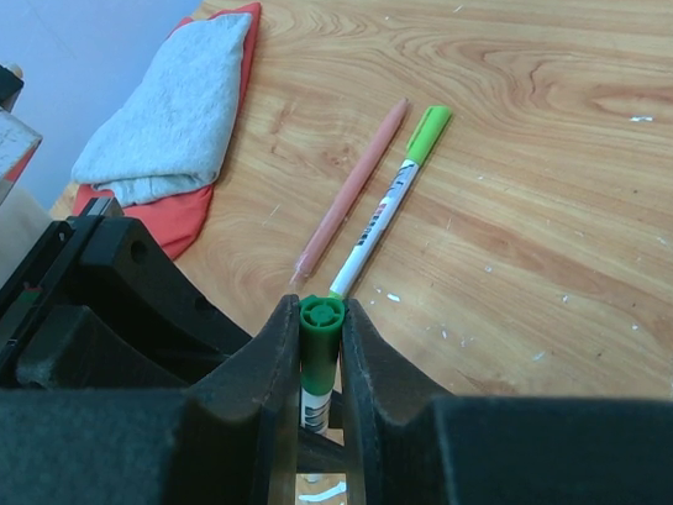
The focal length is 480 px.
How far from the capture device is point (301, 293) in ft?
1.015

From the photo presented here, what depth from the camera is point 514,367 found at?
0.718 ft

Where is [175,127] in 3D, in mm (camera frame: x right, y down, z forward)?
(-145, -112, 427)

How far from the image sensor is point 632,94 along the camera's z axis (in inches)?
9.54

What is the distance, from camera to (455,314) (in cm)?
24.6

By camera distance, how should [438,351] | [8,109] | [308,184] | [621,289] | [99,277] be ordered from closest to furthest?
[8,109], [99,277], [621,289], [438,351], [308,184]

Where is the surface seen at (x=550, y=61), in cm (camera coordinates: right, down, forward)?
(12.5, -11.2, 27.9)

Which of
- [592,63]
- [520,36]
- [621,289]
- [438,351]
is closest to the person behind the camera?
[621,289]

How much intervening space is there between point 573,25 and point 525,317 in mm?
180

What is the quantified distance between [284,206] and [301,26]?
0.208m

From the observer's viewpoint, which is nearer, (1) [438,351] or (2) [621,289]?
(2) [621,289]

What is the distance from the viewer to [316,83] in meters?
0.399

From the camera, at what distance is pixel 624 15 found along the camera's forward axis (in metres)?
0.264

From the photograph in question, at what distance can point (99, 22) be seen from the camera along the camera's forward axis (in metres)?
0.609

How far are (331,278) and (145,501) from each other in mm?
272

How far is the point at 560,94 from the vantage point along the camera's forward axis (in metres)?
0.266

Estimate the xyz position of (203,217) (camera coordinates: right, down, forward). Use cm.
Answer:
(-11.2, -2.9, 40.1)

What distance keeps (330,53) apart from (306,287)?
8.52 inches

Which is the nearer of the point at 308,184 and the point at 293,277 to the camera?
the point at 293,277

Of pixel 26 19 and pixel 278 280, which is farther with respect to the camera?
pixel 26 19

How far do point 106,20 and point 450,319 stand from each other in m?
0.615

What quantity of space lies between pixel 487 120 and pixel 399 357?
0.744ft

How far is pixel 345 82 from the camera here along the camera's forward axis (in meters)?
0.378
